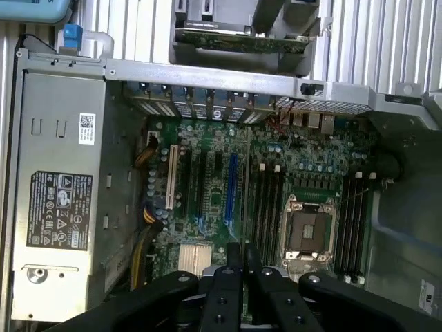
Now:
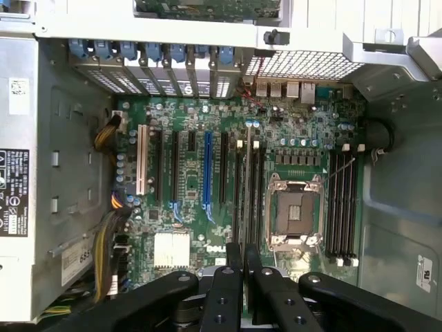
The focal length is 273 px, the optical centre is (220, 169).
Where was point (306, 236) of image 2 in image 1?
[317, 254]
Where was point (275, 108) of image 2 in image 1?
[296, 136]
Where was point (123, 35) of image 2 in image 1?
[178, 81]
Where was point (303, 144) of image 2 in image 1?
[319, 170]
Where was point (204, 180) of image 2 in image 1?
[227, 198]
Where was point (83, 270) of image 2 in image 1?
[118, 277]
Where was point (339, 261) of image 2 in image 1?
[347, 278]
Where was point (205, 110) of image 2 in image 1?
[231, 133]
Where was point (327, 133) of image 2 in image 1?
[342, 160]
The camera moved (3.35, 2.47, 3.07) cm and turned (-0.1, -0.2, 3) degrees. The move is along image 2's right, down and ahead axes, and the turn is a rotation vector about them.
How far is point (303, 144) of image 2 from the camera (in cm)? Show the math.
Match in image 1: (319, 170)
Lens distortion: small
With the camera's turn undone = (319, 170) rotated by (0.1, 0.2, -3) degrees = (320, 164)
Shift in y = 164 − 144 = 20 px
Pixels from centre = 164 − 169 = -5 px
Depth = (focal length × move down − pixels from centre × move ahead) ÷ shift = (273 × 2.47 − (-5) × 3.07) ÷ 20 = (674.31 − (-15.35)) ÷ 20 = 689.66 ÷ 20 = 34.5 cm
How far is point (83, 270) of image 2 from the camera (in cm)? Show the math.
Match in image 1: (118, 277)
Lens distortion: small
With the camera's turn undone = (118, 277) rotated by (0.1, 0.2, -3) degrees = (125, 281)
Shift in x = 125 − 83 = 42 px
Pixels from centre = 125 − 220 = -95 px
Depth = (focal length × move right − pixels from centre × move ahead) ÷ shift = (273 × 3.35 − (-95) × 3.07) ÷ 42 = (914.55 − (-291.65)) ÷ 42 = 1206.2 ÷ 42 = 28.7 cm
